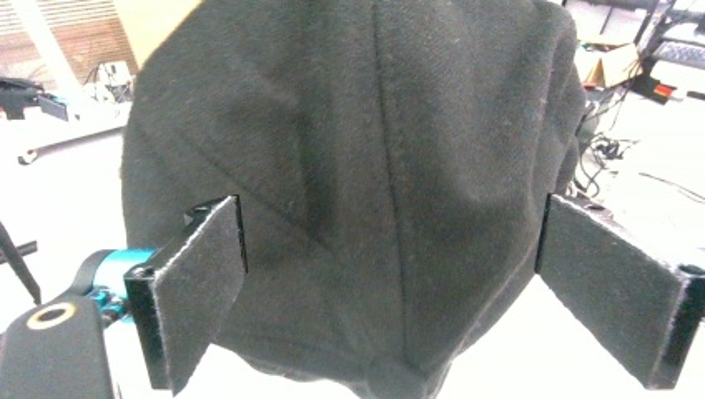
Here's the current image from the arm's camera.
point (157, 17) distance from lens = 5.4 ft
depth of point (55, 255) = 4.5 ft
greater camera distance (point (635, 17), point (120, 93)) = point (635, 17)
